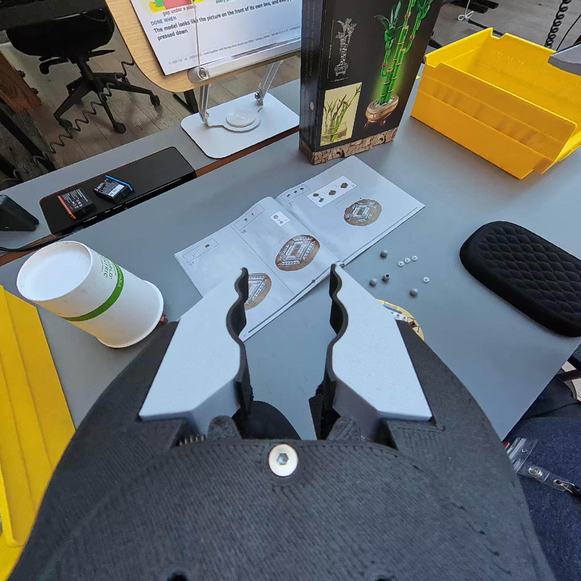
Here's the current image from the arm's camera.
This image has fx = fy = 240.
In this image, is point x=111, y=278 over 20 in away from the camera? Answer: no
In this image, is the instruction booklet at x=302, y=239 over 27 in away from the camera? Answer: no
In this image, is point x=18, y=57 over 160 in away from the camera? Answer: no
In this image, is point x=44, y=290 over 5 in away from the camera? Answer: yes
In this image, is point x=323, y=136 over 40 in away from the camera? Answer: no
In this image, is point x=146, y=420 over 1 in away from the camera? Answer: yes
